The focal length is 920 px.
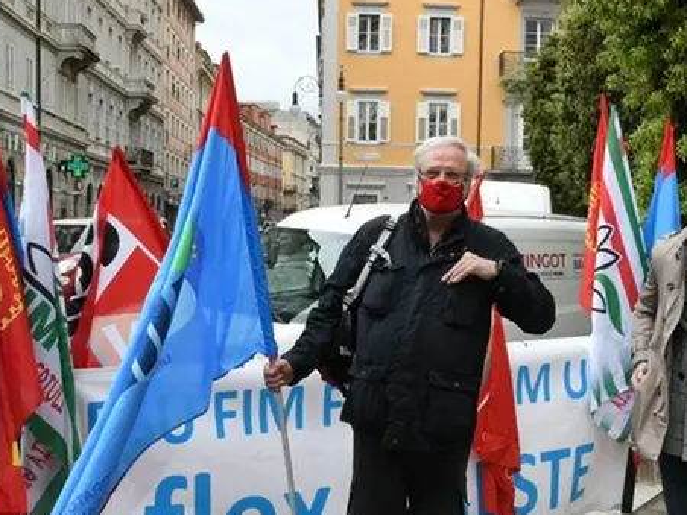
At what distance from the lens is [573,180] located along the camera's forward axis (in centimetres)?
1689

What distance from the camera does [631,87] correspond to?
7.03 meters

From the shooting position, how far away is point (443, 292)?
10.4 feet

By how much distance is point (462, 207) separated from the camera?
332 cm

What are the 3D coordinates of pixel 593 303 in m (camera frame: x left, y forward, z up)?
(-1.35, 4.88, -0.25)

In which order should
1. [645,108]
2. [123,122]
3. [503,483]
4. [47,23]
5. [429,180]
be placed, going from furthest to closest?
[123,122]
[47,23]
[645,108]
[503,483]
[429,180]

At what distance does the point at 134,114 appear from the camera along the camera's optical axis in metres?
60.8

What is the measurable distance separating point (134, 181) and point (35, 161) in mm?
657

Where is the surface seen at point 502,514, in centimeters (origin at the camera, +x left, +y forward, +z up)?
(-81, 461, -131)

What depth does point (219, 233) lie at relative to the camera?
346 centimetres

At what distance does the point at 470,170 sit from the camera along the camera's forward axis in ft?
10.9

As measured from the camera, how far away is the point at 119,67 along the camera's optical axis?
186 ft

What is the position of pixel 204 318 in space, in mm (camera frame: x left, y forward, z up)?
(505, 3387, -222)

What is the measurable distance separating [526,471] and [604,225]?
54.7 inches

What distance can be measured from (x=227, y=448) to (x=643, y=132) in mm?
4004

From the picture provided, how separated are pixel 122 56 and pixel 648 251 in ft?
183

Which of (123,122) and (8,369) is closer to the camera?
(8,369)

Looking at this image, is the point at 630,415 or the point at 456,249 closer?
the point at 456,249

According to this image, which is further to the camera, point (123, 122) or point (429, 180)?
point (123, 122)

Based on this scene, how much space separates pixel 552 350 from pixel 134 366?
259cm

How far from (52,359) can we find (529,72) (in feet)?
60.6

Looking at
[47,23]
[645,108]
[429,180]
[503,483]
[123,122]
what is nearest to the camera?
[429,180]

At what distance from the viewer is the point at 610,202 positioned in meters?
4.98
